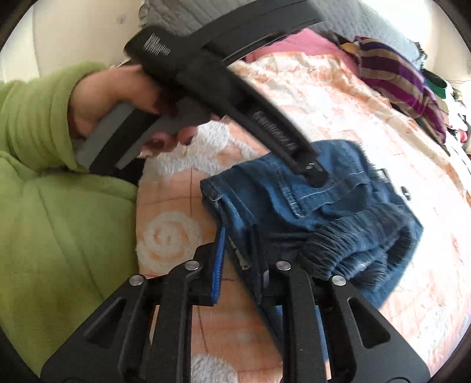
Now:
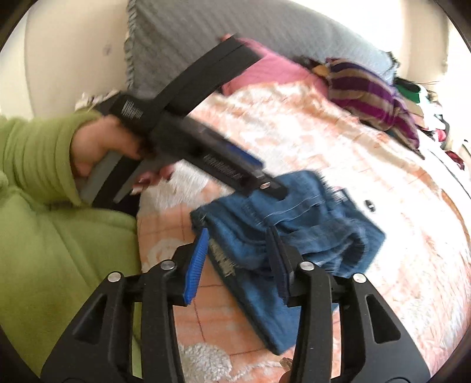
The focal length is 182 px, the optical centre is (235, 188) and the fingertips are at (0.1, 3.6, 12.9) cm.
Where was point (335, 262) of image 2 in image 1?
[382, 261]
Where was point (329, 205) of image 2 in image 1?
[374, 185]
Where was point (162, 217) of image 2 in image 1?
[166, 184]
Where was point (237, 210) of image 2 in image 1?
[265, 180]
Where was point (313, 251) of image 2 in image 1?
[359, 249]
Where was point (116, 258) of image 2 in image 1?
[107, 234]
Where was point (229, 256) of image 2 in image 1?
[249, 242]
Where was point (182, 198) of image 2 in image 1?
[193, 161]
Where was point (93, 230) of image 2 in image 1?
[86, 199]
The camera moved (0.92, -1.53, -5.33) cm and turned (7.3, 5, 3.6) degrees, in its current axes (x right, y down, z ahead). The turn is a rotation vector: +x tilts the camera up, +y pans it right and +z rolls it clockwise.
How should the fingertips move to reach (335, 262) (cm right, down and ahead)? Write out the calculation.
Match in image 1: (382, 261)
Lens distortion: too large to triangulate
Depth ≈ 16.0 cm
Right of the camera ≈ 10.7 cm
Down from the camera ≈ 7.9 cm
From the fingertips = (right, down, depth) - fingertips = (10.7, 7.9, 16.0) - (0.1, 3.6, 12.9) = (10.6, 4.3, 3.1) cm
Would the fingertips close on that exact spot? no
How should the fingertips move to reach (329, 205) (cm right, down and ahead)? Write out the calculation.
Match in image 1: (374, 185)
Lens distortion: too large to triangulate
Depth ≈ 23.0 cm
Right of the camera ≈ 13.3 cm
Down from the camera ≈ 2.4 cm
From the fingertips = (right, down, depth) - fingertips = (13.3, 2.4, 23.0) - (0.1, 3.6, 12.9) = (13.2, -1.2, 10.1) cm
Would the fingertips close on that exact spot? no
